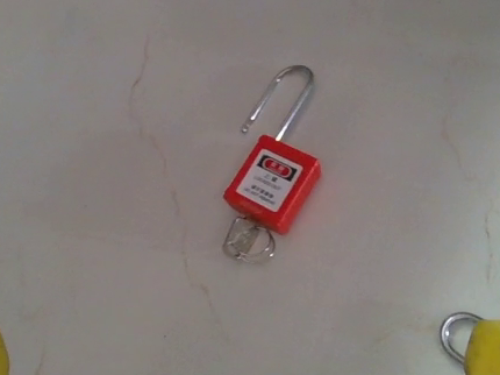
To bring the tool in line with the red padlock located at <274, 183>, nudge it right.
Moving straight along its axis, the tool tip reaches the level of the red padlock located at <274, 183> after 6.3 in.
